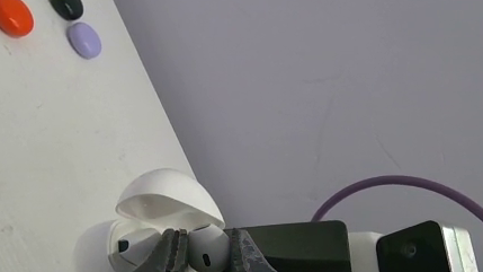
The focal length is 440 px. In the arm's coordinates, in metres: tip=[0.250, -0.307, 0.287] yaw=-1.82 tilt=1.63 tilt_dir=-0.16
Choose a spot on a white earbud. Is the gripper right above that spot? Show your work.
White earbud: at (207, 248)
Going straight down, the gripper lands: below the picture
Error right in the picture ≈ -0.006 m
Error up in the picture ≈ -0.009 m (as if seen from straight overhead; perspective puts the point's pixel above the landing spot)
Picture right, in the arm's axes = (cos(yaw), sin(yaw)) = (cos(-1.82), sin(-1.82)) = (-0.247, -0.969)
Picture up, in the arm's axes = (-sin(yaw), cos(yaw)) = (0.969, -0.247)
Move = error right × picture right + error up × picture up = -0.006 × (-0.247, -0.969) + (-0.009) × (0.969, -0.247) = (-0.007, 0.008) m
New position = tip + move = (0.250, -0.307) + (-0.007, 0.008) = (0.243, -0.299) m
Distance to move = √((-0.007)² + 0.008²) = 0.011 m
Lined up (within 0.02 m)? 0.011 < 0.02, so yes
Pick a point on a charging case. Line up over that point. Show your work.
Charging case: at (166, 199)
Going straight down, the gripper lands: below the picture
Error right in the picture ≈ -0.018 m
Error up in the picture ≈ 0.007 m
Picture right, in the arm's axes = (cos(yaw), sin(yaw)) = (cos(-1.82), sin(-1.82)) = (-0.247, -0.969)
Picture up, in the arm's axes = (-sin(yaw), cos(yaw)) = (0.969, -0.247)
Move = error right × picture right + error up × picture up = -0.018 × (-0.247, -0.969) + 0.007 × (0.969, -0.247) = (0.011, 0.016) m
New position = tip + move = (0.250, -0.307) + (0.011, 0.016) = (0.261, -0.291) m
Distance to move = √(0.011² + 0.016²) = 0.019 m
Lined up before the move (within 0.02 m)? 0.019 < 0.02, so yes
